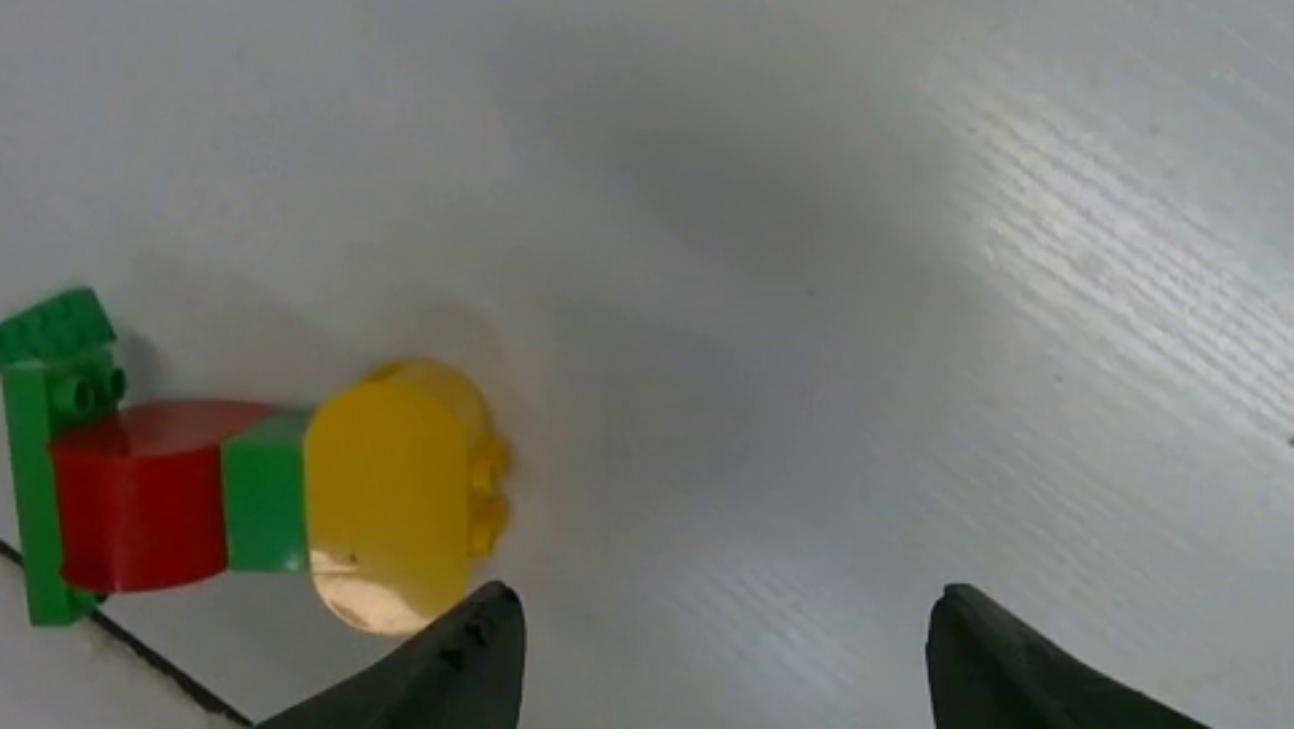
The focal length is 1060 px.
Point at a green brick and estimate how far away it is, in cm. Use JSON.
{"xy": [267, 455], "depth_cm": 24.3}
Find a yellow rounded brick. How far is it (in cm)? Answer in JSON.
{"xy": [404, 450], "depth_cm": 24.4}
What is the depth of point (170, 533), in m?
0.236
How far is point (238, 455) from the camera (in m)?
0.242
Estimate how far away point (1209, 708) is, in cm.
26.2
